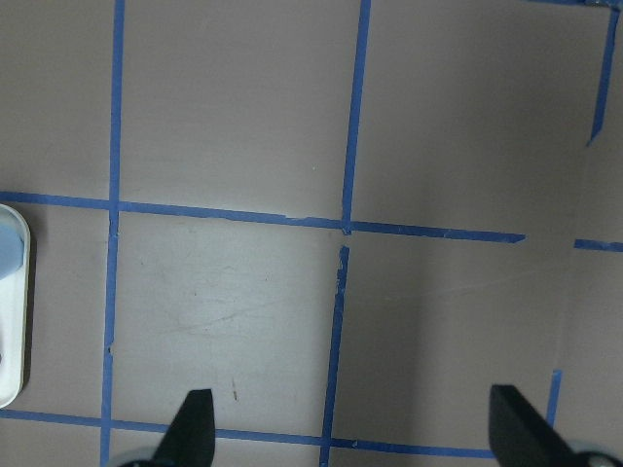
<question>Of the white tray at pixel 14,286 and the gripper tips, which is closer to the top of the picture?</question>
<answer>The white tray at pixel 14,286</answer>
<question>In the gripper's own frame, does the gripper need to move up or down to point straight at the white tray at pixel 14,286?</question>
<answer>Down</answer>
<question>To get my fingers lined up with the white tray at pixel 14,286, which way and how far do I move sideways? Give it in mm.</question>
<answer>Left 324 mm</answer>
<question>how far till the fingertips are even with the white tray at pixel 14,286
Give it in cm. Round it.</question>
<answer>30 cm</answer>
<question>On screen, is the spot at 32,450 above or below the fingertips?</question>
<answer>Below</answer>
